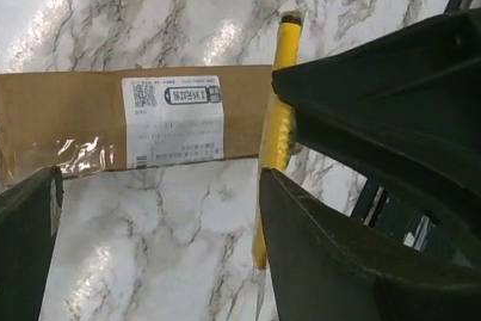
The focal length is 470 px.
[request] Does the part of the box at (81, 122) lie within pixel columns width / 2 to width?
[reply] No.
[request] Sorting the image centre and the box at (81, 122) by x descending, which comes first, the object or the centre?
[reply] The centre.
